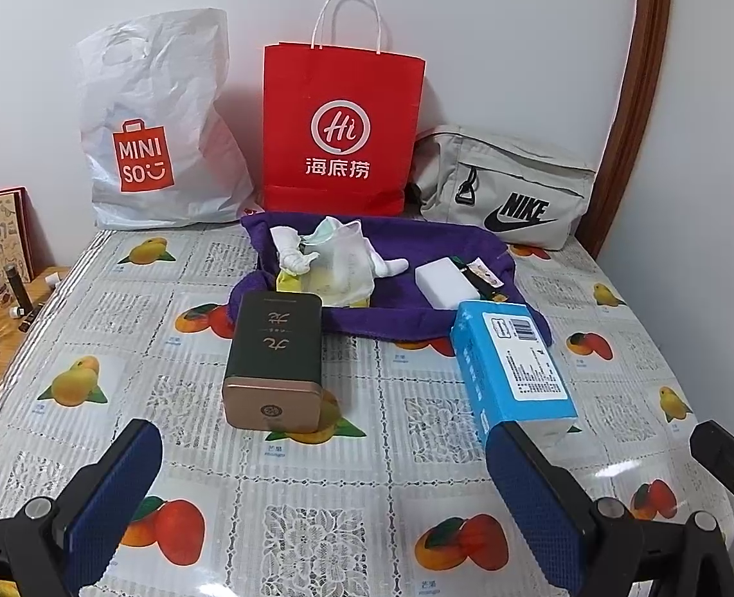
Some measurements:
Q: i need the depth for the blue tissue pack @ <514, 361>
In cm, please.
A: Depth: 36.1 cm.
Q: farther from camera: the fruit-print tablecloth @ <305, 541> or the red paper bag @ <340, 123>?
A: The red paper bag is the farther one.
Q: Pick the farther one: the dark green tin @ <276, 361> or the purple towel @ <395, 316>.
A: The purple towel is the more distant one.
Q: does the grey Nike pouch @ <508, 193> sit closer to the lens than the point at <302, 309> does
A: No
Q: Tell me how far into the scene the point at <499, 130> sits, measured from the camera. In cm, please.
A: I'd estimate 69.6 cm.
